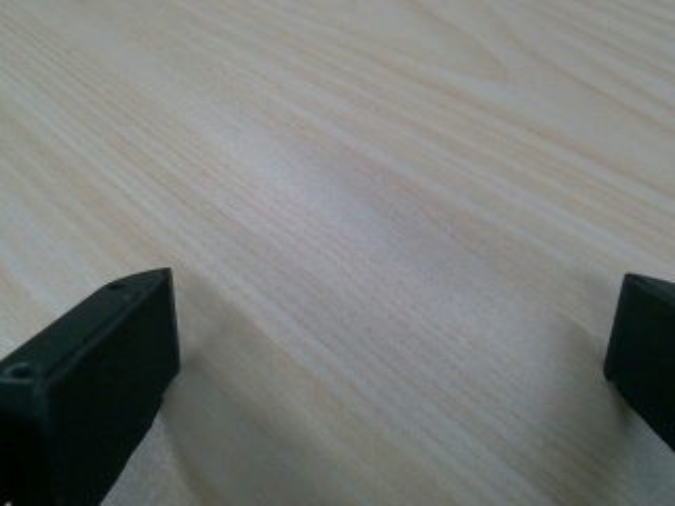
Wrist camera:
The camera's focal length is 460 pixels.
Operator: From where this photo was taken, how far away is the spot at pixel x=477, y=412 in mm?
Robot: 95 mm.
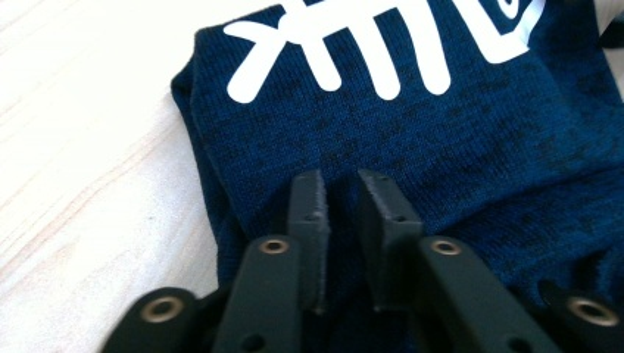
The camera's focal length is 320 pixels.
Operator: From where this photo was taken, how far away is the spot at pixel x=476, y=115 in mm?
Robot: 127 mm.
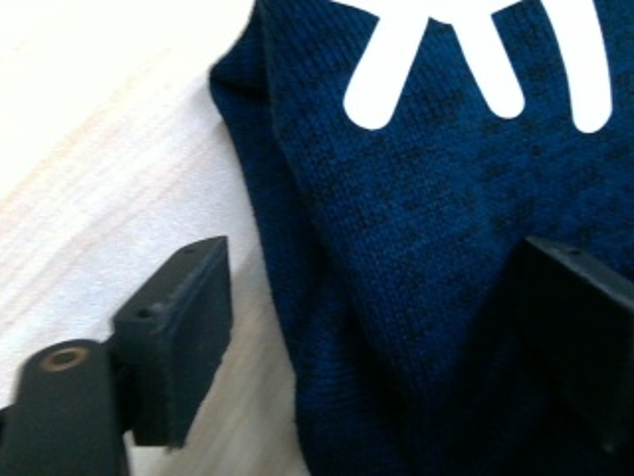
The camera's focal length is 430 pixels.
Operator: From where this photo was taken, how far away is the spot at pixel x=593, y=363 in mm?
Robot: 71 mm.
